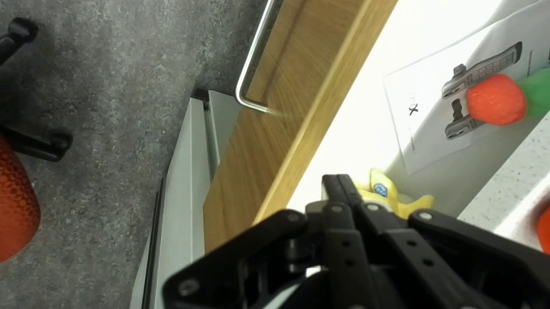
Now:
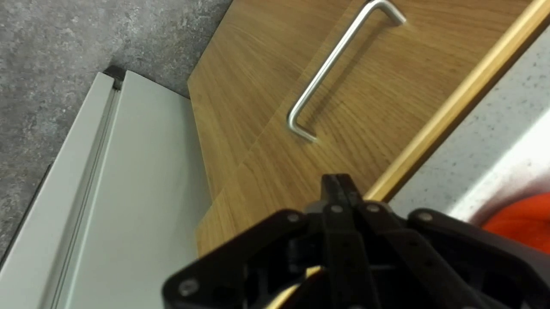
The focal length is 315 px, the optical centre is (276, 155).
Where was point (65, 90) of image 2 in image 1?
[162, 115]
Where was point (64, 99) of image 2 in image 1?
[163, 123]
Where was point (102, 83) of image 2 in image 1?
[196, 106]
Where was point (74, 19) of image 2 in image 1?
[163, 56]
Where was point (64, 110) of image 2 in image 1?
[164, 131]
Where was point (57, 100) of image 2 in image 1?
[158, 124]
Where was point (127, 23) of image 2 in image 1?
[204, 50]
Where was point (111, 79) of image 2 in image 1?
[201, 101]
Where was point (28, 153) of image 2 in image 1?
[141, 170]
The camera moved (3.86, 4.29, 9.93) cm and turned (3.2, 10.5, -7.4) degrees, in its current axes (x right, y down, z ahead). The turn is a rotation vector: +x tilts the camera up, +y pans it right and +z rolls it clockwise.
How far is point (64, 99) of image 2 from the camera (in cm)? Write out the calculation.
Match in image 1: (163, 123)
Lens distortion: small
Without the rotation = (163, 123) rotated by (-3.2, -10.5, 7.4) degrees = (98, 119)
Shift in x = 98 - 64 = 34 px
Pixels from centre = 98 - 276 = -178 px
Depth = (focal length × move right - pixels from centre × move ahead) / shift = (315 × 3.86 - (-178) × 9.93) / 34 = (1215.9 - (-1767.54)) / 34 = 2983.44 / 34 = 87.7 cm
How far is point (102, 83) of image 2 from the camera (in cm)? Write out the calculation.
Match in image 1: (196, 106)
Lens distortion: small
Without the rotation = (196, 106) rotated by (-3.2, -10.5, 7.4) degrees = (138, 107)
Shift in x = 138 - 102 = 36 px
Pixels from centre = 138 - 276 = -138 px
Depth = (focal length × move right - pixels from centre × move ahead) / shift = (315 × 3.86 - (-138) × 9.93) / 36 = (1215.9 - (-1370.34)) / 36 = 2586.24 / 36 = 71.8 cm
